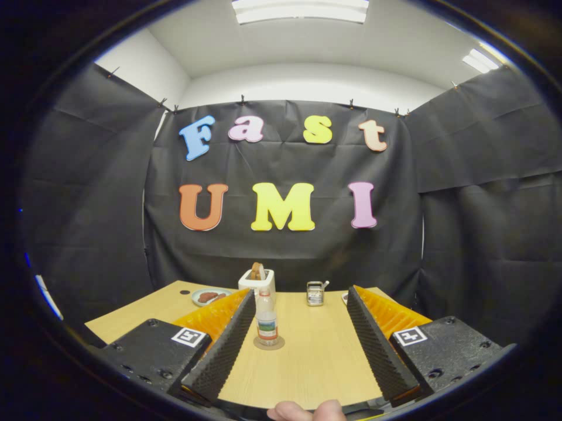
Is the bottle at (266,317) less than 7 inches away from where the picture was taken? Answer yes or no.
no

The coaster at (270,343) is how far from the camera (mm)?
443 millimetres

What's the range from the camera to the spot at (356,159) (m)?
1.105 metres

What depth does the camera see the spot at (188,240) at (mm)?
1065 millimetres

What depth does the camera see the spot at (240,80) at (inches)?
54.4 inches

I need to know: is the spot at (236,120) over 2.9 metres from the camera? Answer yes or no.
no

